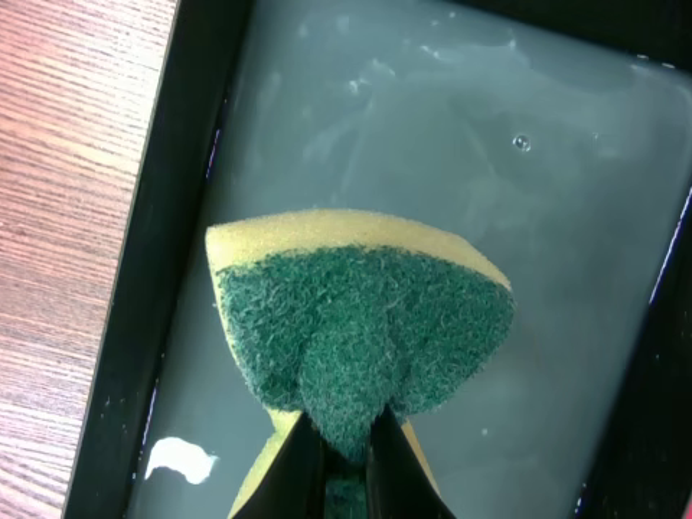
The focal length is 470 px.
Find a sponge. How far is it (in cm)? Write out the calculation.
Position in the image: (366, 307)
Endpoints: (234, 355), (512, 299)
Apparent size = sqrt((512 - 234)**2 + (355 - 299)**2) = 284 px
True size ~ 5.1 cm
Depth = focal length * true size / apparent size = 470 * 5.1 / 284 = 8.4 cm
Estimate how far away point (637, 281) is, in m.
0.17
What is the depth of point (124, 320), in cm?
14.6
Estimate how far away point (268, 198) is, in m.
0.17
